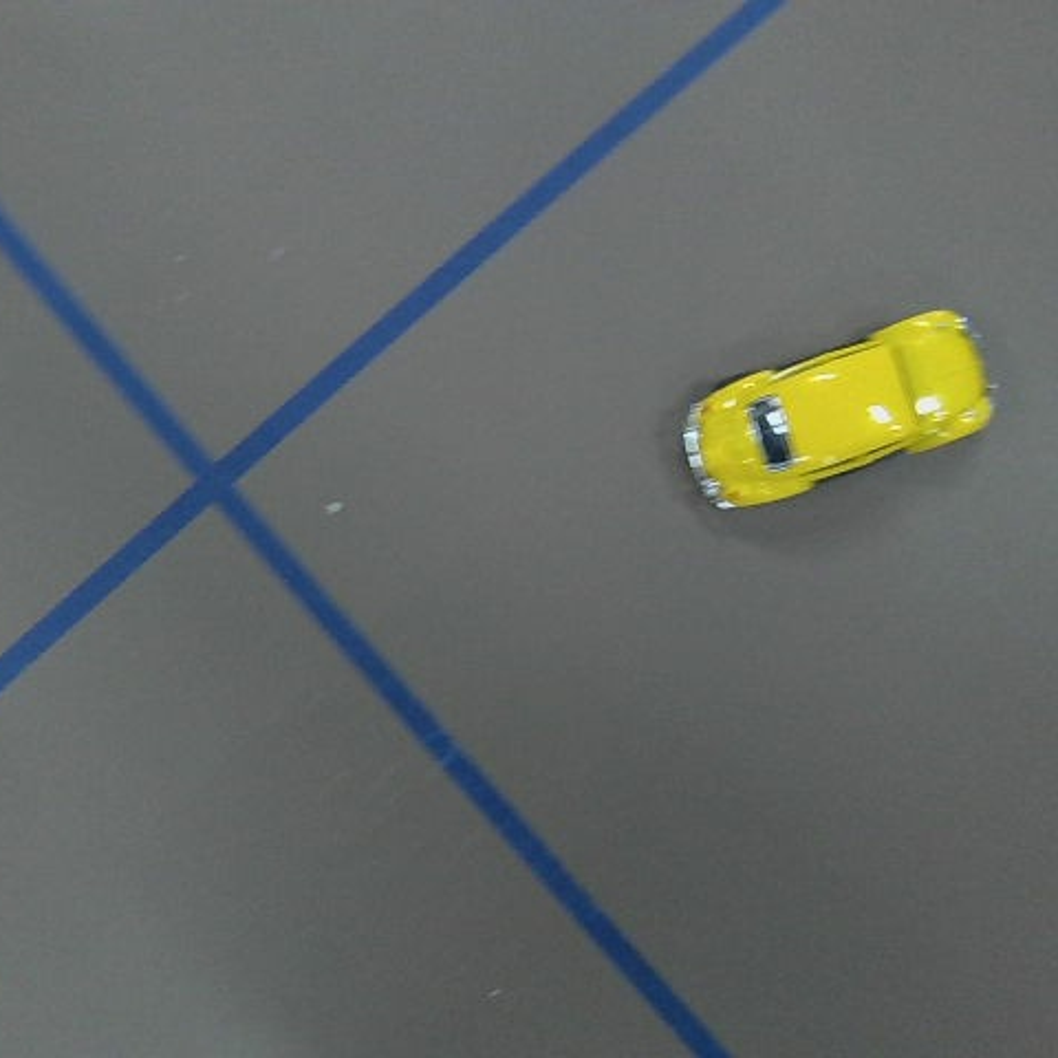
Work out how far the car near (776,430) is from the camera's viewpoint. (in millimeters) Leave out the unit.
359
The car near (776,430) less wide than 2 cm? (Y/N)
N
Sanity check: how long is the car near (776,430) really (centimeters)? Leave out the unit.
10.9
